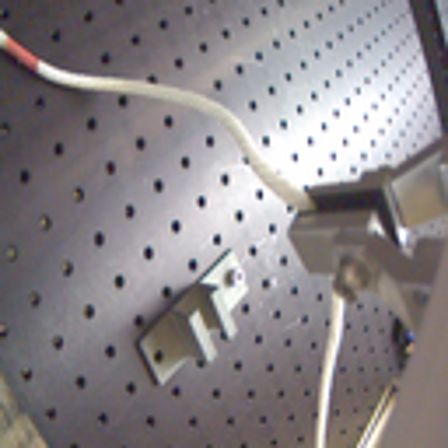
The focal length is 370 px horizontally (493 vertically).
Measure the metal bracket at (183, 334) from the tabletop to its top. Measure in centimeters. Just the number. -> 2.9
